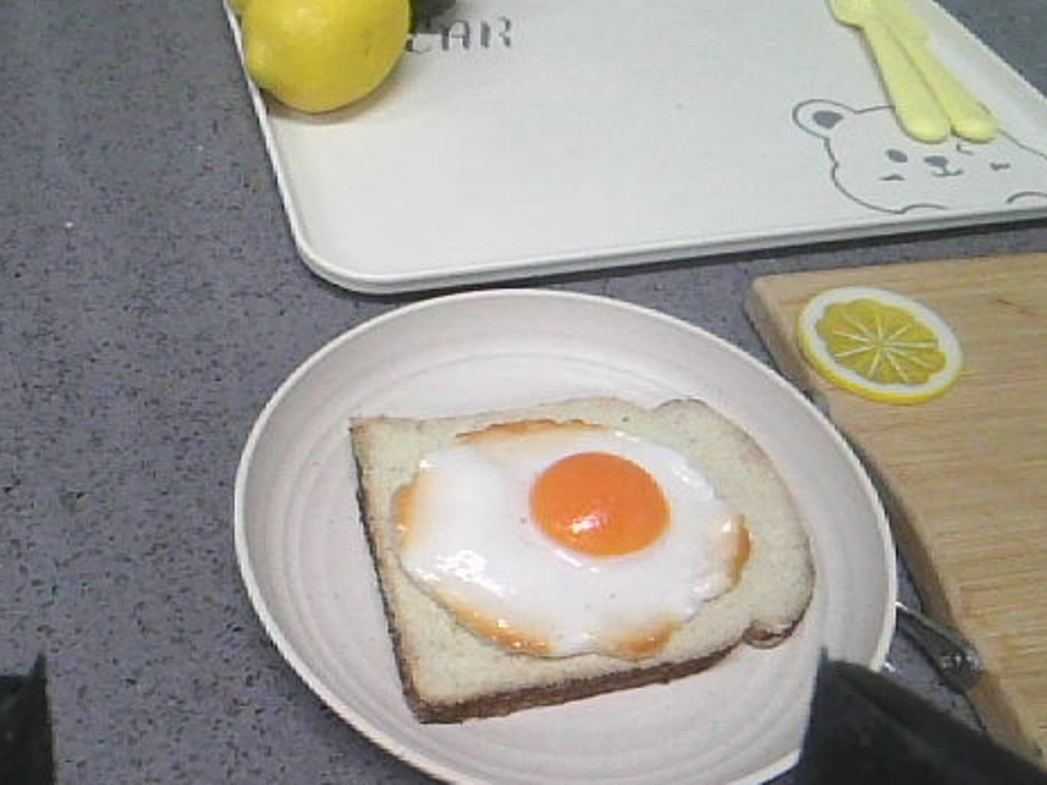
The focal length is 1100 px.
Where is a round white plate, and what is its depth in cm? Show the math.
Pixel: (693, 741)
Edges: (238, 552), (892, 552)
Size in the image = 892 - 238 = 654 px
Actual size ≈ 19.4 cm
Distance from the camera = focal length × actual size / size in the image = 1100 × 19.4 / 654 = 32.6 cm
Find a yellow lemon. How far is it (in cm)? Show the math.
Pixel: (321, 48)
Edges: (244, 51), (402, 51)
Size in the image = 402 - 244 = 158 px
Actual size ≈ 7.1 cm
Distance from the camera = focal length × actual size / size in the image = 1100 × 7.1 / 158 = 49.4 cm
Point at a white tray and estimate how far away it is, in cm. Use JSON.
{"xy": [567, 131], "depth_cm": 51.7}
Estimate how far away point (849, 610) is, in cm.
33.2
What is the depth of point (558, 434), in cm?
35.5
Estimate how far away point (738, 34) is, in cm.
58.8
